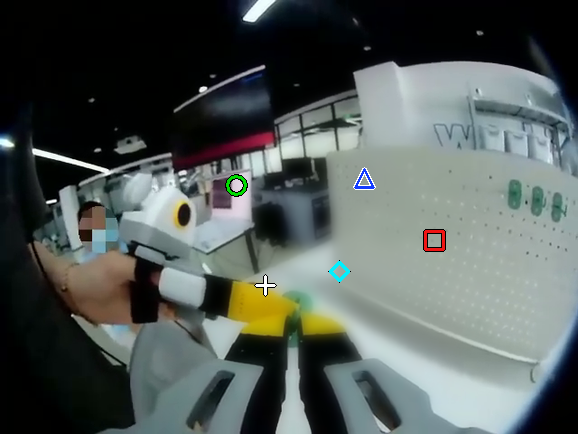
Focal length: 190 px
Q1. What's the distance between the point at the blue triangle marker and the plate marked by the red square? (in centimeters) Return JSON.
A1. {"value_cm": 19.5}

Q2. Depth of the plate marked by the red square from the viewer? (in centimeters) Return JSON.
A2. {"value_cm": 28.1}

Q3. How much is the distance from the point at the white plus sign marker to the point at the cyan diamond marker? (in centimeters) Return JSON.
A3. {"value_cm": 23.3}

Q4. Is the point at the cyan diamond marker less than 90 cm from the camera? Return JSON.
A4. {"value": true}

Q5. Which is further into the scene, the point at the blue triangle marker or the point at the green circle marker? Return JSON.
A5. {"value": "point at the green circle marker"}

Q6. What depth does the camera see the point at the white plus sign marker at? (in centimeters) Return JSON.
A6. {"value_cm": 58.7}

